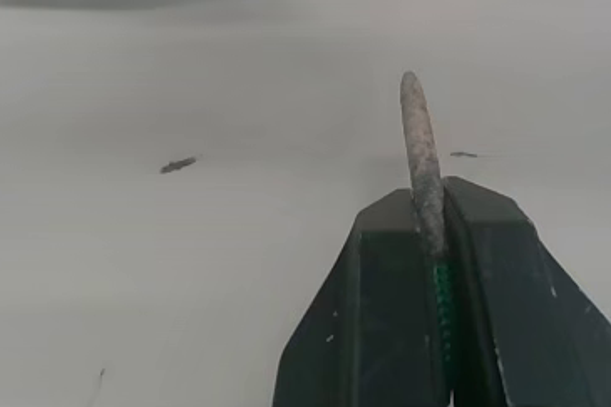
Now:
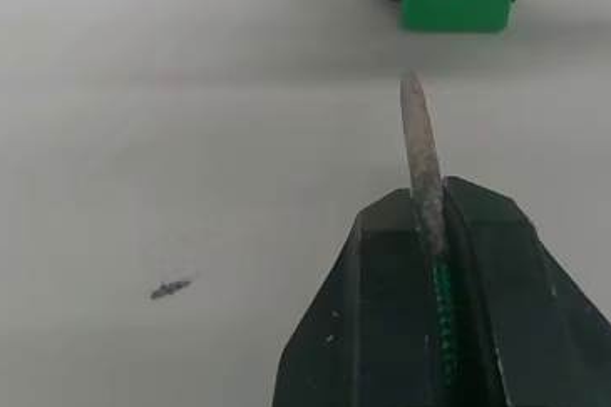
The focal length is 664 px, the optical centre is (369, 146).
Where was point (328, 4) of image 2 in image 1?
out of view
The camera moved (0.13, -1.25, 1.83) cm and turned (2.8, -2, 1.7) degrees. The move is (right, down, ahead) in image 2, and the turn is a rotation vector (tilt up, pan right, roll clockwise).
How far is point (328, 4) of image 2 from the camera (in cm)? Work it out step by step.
Match in image 1: out of view, so can't triangulate
Depth by eye ≈ 18.6 cm
